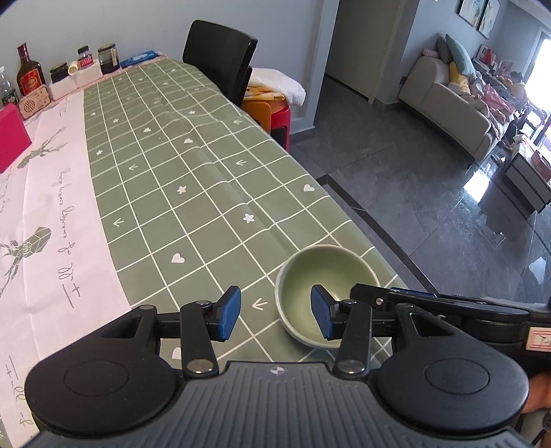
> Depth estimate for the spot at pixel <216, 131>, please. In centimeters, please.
About 40.6cm.
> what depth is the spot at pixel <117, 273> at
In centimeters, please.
The camera is 25.4cm from the spot at pixel <117, 273>.
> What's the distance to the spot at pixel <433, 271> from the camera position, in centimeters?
I'd estimate 116.1cm.
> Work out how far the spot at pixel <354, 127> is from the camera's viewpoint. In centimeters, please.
It's about 181.1cm away.
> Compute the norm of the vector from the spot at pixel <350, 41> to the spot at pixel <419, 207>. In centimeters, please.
Somewhere around 173.1cm.
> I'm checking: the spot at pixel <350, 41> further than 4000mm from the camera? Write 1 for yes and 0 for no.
0
